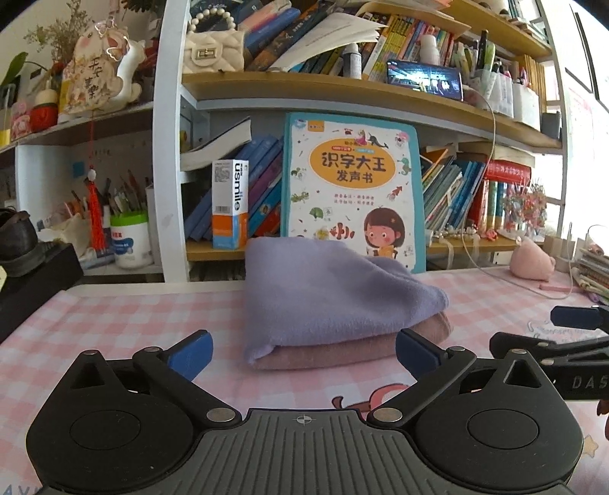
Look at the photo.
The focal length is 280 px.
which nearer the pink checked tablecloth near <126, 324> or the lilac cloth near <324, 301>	The lilac cloth.
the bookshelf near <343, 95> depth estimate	45.7 cm.
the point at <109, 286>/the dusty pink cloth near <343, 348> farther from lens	The point at <109, 286>.
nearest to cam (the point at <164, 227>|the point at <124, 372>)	The point at <124, 372>.
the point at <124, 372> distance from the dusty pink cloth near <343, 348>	18.9 cm.
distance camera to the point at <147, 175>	61.2 cm.
